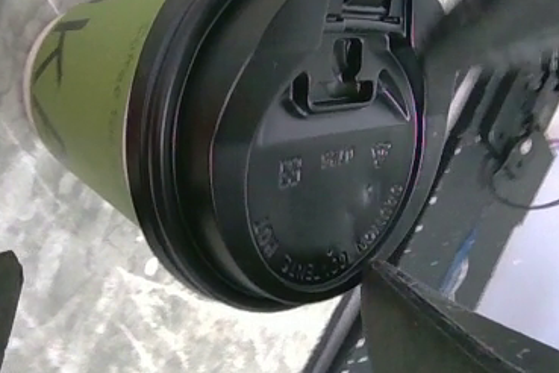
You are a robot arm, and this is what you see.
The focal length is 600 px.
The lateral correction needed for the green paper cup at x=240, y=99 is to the right.
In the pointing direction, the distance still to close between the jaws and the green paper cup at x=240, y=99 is 6 mm.
